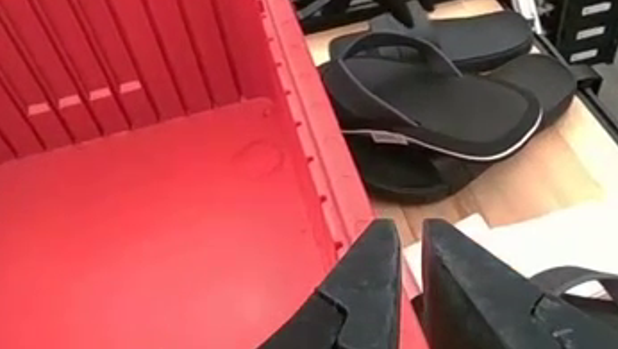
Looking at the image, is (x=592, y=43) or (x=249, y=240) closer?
(x=249, y=240)

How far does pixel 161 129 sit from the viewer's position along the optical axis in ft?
2.150

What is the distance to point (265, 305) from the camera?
50.2 centimetres

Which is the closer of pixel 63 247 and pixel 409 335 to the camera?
pixel 409 335

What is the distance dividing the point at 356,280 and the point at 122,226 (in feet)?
1.735

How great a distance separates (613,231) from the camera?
468 mm

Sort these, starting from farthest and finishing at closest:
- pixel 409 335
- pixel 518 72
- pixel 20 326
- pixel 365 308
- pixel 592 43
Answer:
pixel 592 43, pixel 518 72, pixel 20 326, pixel 409 335, pixel 365 308

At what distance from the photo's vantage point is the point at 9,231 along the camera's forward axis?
1.939 ft

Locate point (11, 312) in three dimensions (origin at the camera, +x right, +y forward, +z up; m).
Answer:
(-0.256, 0.528, -0.118)

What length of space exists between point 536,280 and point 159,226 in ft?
1.134

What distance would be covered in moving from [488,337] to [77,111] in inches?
24.90

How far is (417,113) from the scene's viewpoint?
0.500 m

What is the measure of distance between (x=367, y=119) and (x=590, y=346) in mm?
451

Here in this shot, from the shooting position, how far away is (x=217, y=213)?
568 mm

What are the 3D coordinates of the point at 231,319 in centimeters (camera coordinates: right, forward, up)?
(-6.4, 49.9, -12.0)

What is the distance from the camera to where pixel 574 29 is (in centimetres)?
84.2

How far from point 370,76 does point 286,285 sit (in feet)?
0.693

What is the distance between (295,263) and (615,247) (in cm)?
27.0

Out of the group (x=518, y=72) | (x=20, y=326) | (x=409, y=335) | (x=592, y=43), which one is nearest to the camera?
(x=409, y=335)

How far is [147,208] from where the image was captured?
0.584m

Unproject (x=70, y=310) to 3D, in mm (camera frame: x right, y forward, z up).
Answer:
(-205, 523, -116)

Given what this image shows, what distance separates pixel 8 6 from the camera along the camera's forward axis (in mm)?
537

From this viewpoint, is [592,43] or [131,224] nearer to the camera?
[131,224]
